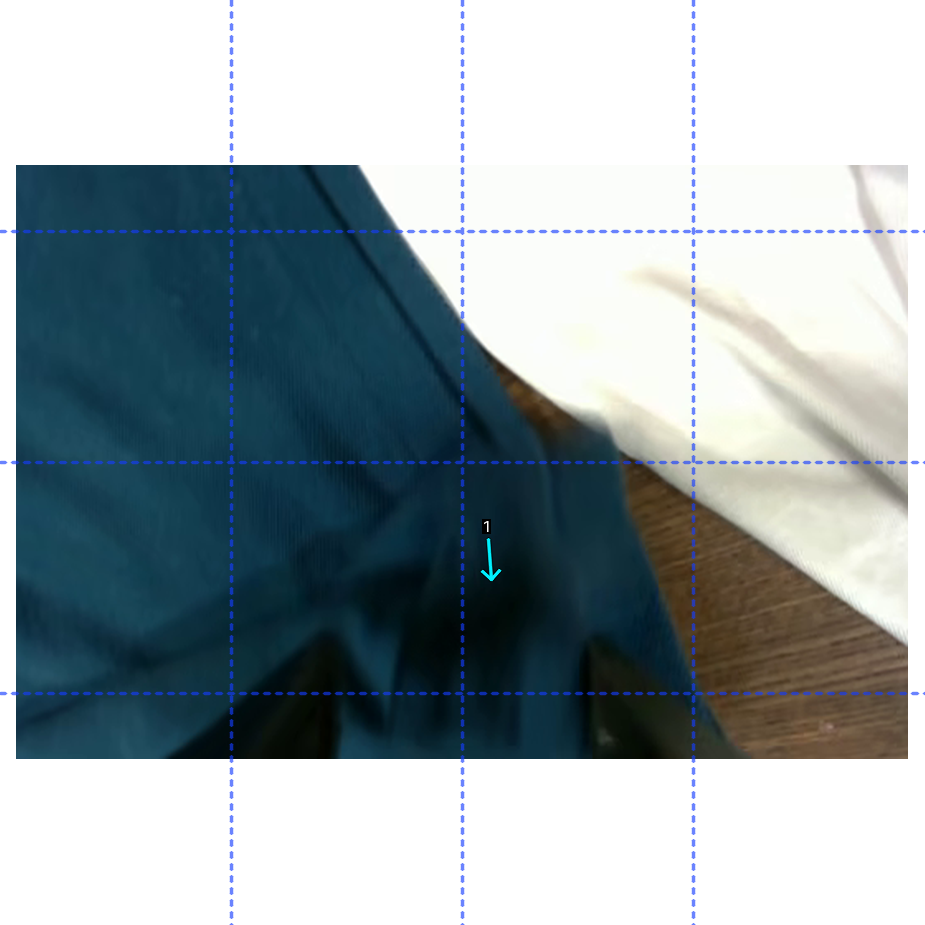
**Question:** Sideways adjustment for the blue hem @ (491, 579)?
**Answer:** The sideways correction needed to align the end effector with the blue hem @ (491, 579) is 0.2 inches to the right.

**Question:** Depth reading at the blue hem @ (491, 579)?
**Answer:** Along the camera's viewing axis, the blue hem @ (491, 579) is 5.0 inches out.

